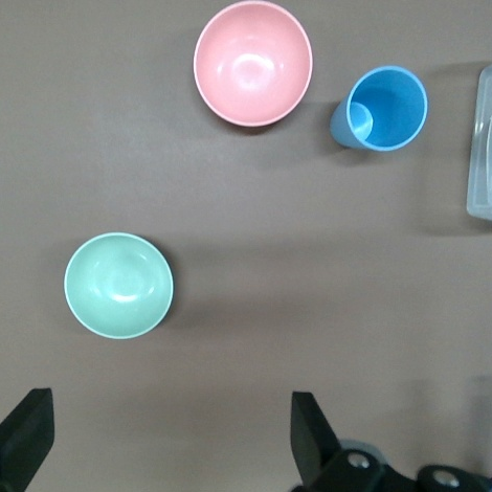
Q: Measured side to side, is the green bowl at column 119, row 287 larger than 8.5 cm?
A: Yes.
